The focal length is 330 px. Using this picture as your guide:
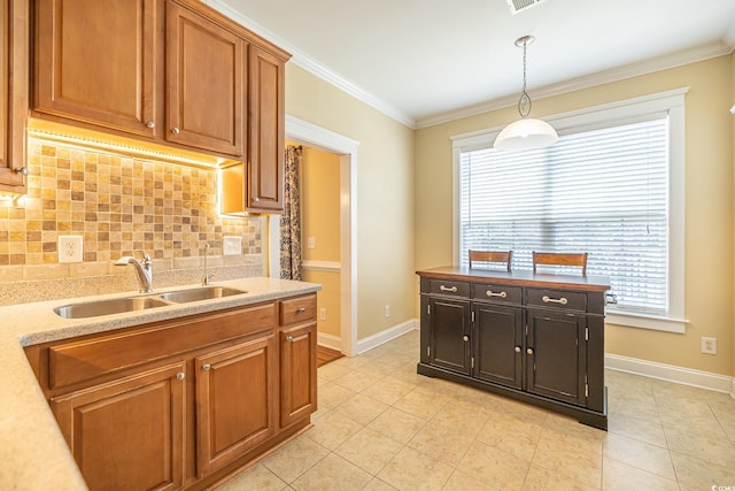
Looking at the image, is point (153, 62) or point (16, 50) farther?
point (153, 62)

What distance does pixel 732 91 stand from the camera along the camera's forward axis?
253 cm

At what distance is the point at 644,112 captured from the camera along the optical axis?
285cm

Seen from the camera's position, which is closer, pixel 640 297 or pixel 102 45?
pixel 102 45

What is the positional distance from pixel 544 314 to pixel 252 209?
206 cm

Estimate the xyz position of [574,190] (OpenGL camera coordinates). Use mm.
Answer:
(2014, 536, -3205)

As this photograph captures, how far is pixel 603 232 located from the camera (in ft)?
10.1

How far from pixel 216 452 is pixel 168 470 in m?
0.21

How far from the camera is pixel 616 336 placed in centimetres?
300

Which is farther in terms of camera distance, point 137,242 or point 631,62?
point 631,62

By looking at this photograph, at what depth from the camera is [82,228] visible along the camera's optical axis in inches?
65.0

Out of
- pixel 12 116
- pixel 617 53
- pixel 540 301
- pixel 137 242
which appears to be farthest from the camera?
pixel 617 53

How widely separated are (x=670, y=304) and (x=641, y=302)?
0.62 feet

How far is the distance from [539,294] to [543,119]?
2030 mm

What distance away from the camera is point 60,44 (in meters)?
1.33

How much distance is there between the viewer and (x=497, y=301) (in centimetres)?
244

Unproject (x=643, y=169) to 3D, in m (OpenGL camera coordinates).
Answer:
(2.41, 0.66, -2.88)

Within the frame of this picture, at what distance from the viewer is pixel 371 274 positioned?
3572 millimetres

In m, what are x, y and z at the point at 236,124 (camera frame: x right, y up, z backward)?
(-0.77, 0.71, -1.93)

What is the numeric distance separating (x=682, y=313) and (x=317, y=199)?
137 inches

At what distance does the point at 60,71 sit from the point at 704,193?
4142 millimetres

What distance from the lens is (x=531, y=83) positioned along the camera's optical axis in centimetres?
324

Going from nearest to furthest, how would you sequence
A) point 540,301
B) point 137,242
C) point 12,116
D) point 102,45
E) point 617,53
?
point 12,116
point 102,45
point 137,242
point 540,301
point 617,53
